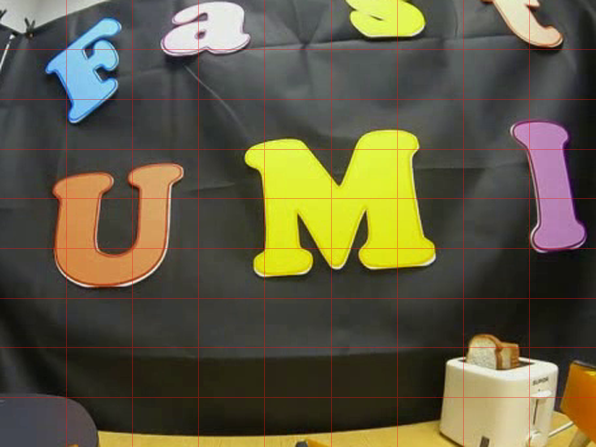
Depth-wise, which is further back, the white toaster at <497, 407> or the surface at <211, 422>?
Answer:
the surface at <211, 422>
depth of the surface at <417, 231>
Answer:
71.7 cm
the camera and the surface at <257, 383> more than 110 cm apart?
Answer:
no
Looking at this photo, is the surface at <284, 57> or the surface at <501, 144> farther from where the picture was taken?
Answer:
the surface at <284, 57>
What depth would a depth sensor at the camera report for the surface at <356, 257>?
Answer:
72.6 cm
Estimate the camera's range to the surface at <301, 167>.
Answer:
76.9 cm
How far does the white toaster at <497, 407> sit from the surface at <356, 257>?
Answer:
37.1 cm
